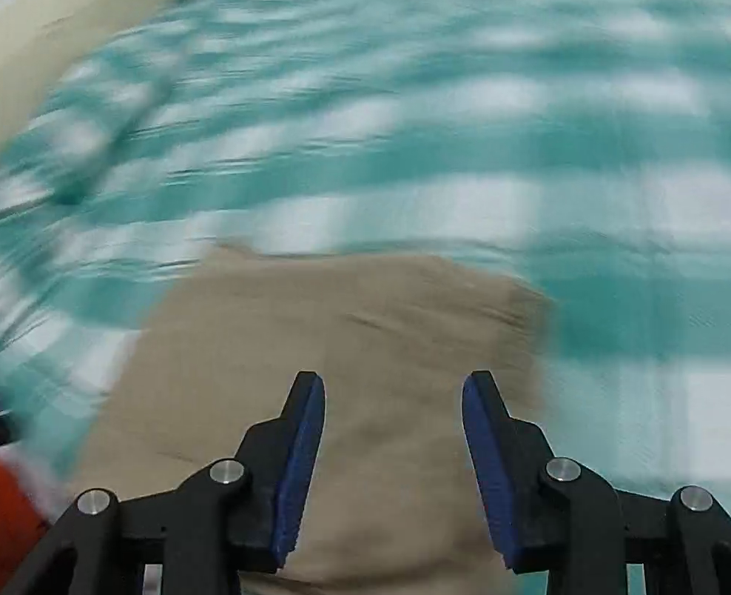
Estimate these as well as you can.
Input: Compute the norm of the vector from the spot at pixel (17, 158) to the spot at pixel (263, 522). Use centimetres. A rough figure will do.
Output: Approx. 90 cm.
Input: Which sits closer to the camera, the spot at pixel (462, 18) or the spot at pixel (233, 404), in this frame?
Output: The spot at pixel (233, 404).
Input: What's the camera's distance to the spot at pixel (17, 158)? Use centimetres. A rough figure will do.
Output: Approx. 64 cm.
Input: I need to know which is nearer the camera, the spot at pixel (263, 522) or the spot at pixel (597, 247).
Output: The spot at pixel (263, 522).
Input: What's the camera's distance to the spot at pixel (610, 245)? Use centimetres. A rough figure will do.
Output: Approx. 28 cm.
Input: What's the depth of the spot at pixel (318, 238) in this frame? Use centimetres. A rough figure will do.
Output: Approx. 41 cm.
